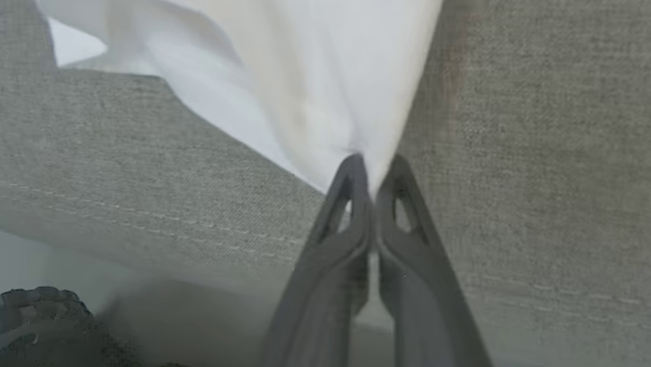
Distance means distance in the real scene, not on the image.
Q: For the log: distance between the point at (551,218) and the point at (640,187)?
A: Looks like 20 millimeters.
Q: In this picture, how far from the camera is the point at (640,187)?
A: Depth: 100 millimeters.
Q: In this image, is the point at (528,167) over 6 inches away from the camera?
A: nope
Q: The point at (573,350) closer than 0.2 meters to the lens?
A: yep
